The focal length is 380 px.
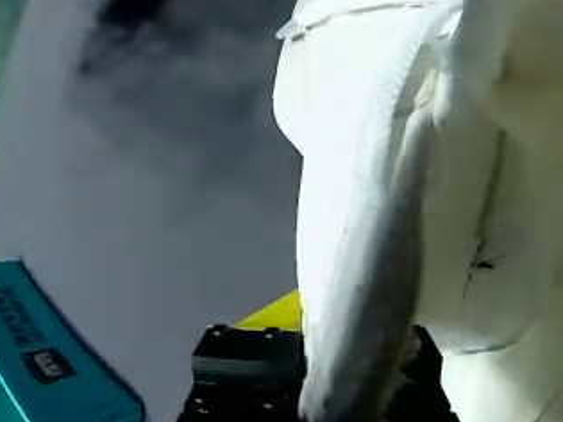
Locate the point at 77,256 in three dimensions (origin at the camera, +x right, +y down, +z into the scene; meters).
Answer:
(-0.262, 0.066, 0.434)

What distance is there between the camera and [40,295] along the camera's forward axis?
0.50m

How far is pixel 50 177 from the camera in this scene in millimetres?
468

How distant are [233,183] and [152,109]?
12.5 cm

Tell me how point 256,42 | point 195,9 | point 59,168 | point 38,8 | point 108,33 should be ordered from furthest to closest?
point 38,8 > point 59,168 > point 108,33 > point 195,9 > point 256,42

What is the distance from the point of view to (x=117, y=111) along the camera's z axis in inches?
14.88

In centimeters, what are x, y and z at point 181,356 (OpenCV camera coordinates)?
(-10.1, 14.4, 34.6)

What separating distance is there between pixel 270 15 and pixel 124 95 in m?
0.19

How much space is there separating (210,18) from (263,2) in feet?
0.19

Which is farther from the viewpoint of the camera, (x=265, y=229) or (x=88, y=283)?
(x=88, y=283)

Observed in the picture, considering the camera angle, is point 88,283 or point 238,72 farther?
point 88,283

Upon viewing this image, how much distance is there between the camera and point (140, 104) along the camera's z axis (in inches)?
14.08

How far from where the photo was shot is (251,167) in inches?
11.43

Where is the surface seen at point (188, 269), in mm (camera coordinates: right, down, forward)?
(-83, 53, 331)

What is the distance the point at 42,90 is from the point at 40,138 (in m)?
0.08

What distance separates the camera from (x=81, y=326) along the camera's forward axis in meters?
0.44

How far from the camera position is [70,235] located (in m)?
0.44

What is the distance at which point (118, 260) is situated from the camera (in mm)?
385

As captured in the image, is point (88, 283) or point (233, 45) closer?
point (233, 45)

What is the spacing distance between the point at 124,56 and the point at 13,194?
0.39 meters

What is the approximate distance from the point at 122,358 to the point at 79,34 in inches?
16.54

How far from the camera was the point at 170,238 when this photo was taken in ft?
1.12

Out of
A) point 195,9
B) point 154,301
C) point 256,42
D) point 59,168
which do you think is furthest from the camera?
point 59,168
